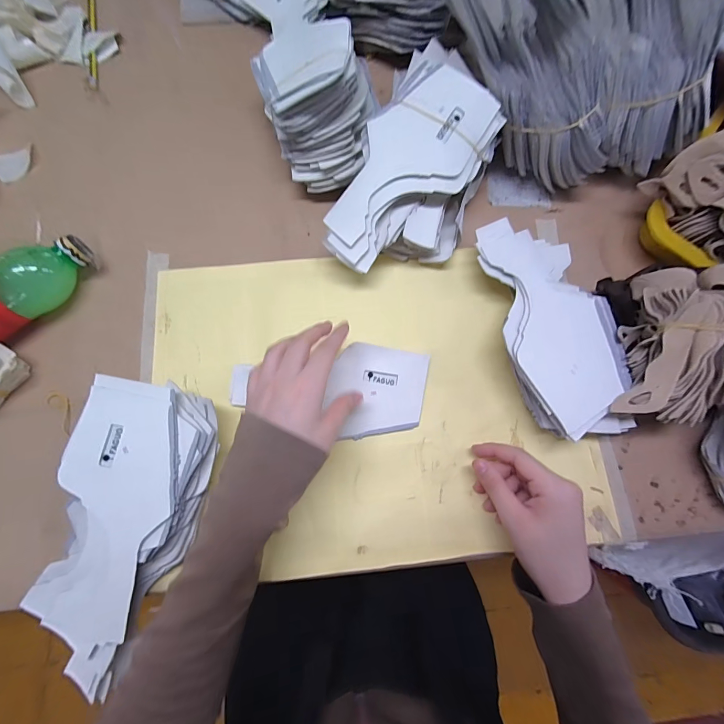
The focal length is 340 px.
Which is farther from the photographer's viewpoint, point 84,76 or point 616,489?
point 84,76

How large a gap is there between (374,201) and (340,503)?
0.958 feet

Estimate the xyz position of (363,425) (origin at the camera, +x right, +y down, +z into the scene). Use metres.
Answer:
(0.001, 0.062, 0.339)

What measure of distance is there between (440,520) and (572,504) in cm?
11.3

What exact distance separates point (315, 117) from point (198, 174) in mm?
159

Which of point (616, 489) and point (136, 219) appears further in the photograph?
point (136, 219)

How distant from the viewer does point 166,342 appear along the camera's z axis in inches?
14.26

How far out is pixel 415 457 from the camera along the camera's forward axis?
13.31 inches

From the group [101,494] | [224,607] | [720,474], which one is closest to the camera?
[224,607]

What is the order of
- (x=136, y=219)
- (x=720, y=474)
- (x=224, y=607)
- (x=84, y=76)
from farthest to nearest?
1. (x=84, y=76)
2. (x=136, y=219)
3. (x=720, y=474)
4. (x=224, y=607)

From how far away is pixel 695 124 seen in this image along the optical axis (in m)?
0.341

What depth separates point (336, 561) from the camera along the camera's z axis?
0.314 m

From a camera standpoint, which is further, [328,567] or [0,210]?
[0,210]

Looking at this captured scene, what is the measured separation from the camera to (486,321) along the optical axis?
0.368 meters

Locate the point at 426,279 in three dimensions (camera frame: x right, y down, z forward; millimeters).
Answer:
(72, -91, 380)

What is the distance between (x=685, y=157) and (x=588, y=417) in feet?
0.885

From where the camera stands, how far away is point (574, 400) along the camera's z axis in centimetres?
30.9

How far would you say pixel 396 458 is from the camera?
338 mm

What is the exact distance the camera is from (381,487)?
13.10 inches

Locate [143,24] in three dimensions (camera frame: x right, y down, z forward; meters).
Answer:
(-0.287, -0.444, 0.452)

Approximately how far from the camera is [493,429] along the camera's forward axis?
0.346m

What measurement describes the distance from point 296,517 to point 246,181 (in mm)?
372

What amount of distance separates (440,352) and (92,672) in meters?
0.405
